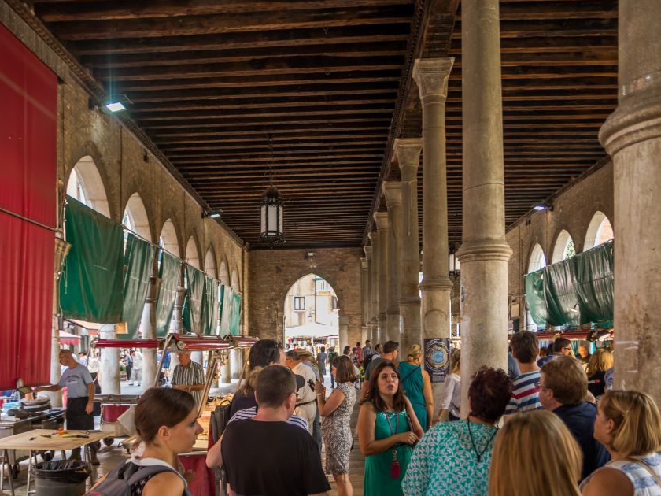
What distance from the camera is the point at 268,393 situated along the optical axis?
128 inches

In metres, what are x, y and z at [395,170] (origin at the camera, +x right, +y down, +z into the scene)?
(1.40, -1.67, 14.71)

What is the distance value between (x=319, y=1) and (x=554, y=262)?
13852 mm

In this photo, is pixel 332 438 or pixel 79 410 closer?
pixel 332 438

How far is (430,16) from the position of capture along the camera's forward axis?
8250 millimetres

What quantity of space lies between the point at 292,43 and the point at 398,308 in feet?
20.7

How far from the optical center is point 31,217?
8.53 metres

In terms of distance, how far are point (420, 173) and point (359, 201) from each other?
411 cm

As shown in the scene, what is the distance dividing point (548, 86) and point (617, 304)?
9144mm

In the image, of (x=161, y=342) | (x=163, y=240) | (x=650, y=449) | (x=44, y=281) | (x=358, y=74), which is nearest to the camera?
(x=650, y=449)

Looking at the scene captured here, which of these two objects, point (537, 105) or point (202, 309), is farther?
point (202, 309)

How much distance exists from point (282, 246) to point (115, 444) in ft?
60.1

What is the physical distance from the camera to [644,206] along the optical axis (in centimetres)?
253

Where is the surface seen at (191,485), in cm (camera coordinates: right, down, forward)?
(-117, 200, 575)

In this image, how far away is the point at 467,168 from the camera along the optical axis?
6.20m

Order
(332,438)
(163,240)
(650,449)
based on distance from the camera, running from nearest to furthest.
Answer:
(650,449), (332,438), (163,240)

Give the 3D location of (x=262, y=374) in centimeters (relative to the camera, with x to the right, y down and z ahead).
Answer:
(-33, 62, 334)

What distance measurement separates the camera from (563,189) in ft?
61.8

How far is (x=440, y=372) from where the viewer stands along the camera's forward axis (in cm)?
952

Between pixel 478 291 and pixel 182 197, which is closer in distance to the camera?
pixel 478 291

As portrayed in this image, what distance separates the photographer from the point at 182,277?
17.7 metres

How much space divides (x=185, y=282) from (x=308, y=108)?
7.17 metres

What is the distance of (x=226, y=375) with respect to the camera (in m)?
26.6
